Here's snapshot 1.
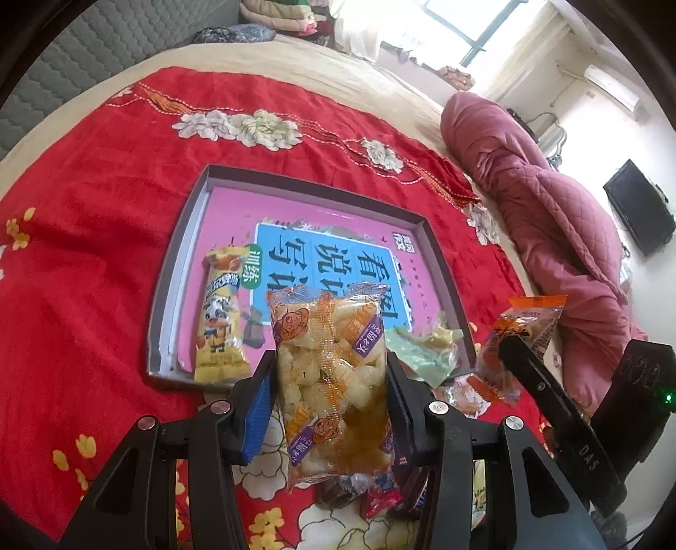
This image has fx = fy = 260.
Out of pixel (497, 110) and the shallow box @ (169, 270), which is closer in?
The shallow box @ (169, 270).

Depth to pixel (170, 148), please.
0.257 m.

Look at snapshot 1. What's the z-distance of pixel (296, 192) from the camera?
0.295 m.

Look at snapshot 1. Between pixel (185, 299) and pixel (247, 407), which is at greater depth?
Pixel (185, 299).

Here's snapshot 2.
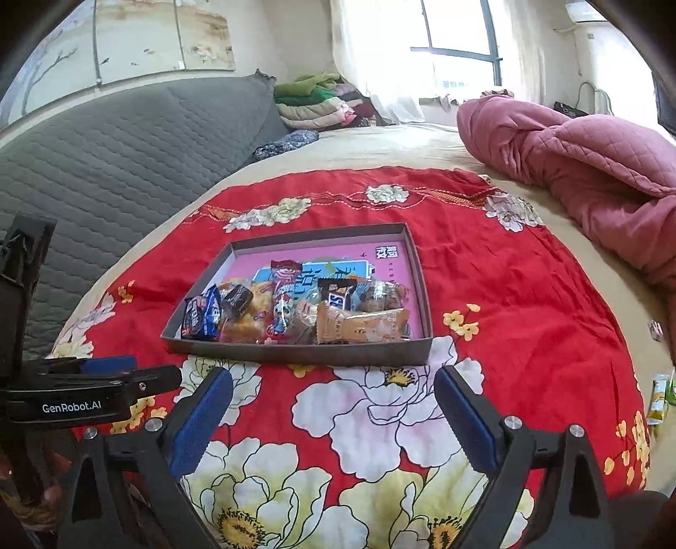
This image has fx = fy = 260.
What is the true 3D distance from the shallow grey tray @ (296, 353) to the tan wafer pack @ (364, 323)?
0.070 m.

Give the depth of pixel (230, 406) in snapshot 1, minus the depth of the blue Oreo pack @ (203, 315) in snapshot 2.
-0.187 m.

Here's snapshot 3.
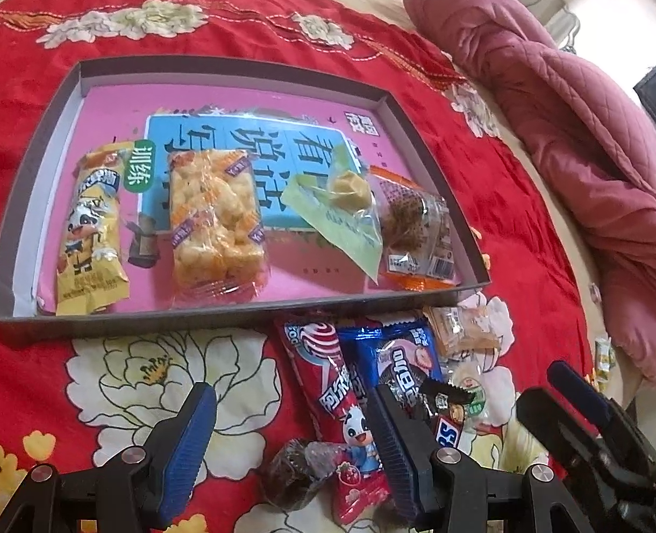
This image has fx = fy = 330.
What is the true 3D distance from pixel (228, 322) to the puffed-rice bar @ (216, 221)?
0.050 m.

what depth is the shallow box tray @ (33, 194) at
0.134 m.

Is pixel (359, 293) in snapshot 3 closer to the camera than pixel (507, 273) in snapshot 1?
Yes.

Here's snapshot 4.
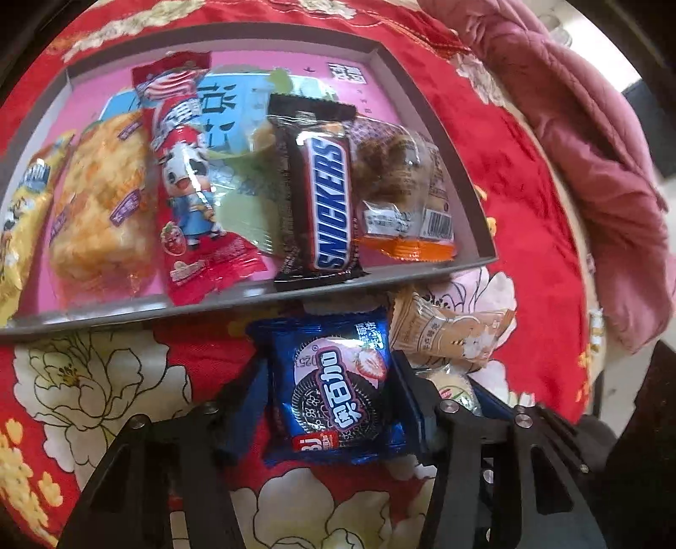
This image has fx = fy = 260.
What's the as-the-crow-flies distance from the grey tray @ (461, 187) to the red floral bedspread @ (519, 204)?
0.154 m.

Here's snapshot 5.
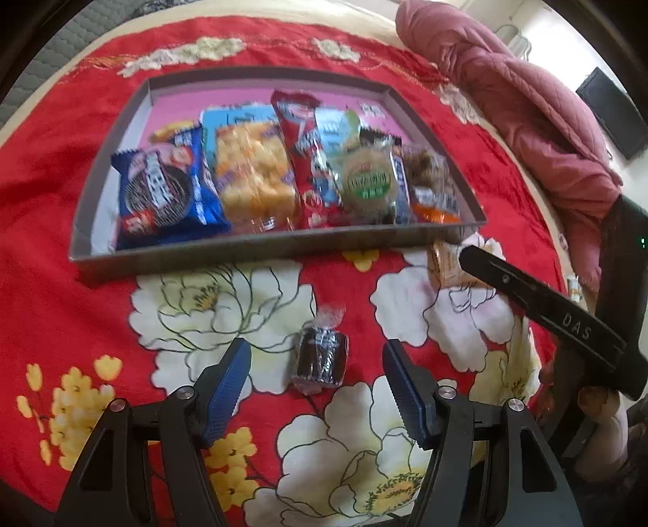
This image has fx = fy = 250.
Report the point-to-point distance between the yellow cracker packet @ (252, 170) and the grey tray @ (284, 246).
0.049 m.

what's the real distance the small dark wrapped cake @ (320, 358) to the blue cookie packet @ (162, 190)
0.117 m.

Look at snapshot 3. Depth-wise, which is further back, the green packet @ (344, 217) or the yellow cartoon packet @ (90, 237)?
The green packet.

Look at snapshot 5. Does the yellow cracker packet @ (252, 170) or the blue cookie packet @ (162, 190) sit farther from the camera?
The yellow cracker packet.

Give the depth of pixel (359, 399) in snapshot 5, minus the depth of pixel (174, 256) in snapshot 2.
-0.350 m.

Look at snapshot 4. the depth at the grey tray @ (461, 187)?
0.135 m.

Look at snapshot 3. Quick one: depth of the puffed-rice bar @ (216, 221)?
0.155 m.

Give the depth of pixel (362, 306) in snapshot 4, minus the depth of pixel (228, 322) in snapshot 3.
-0.035 m.

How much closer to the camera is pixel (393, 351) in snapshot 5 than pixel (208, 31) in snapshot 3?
0.183 m.

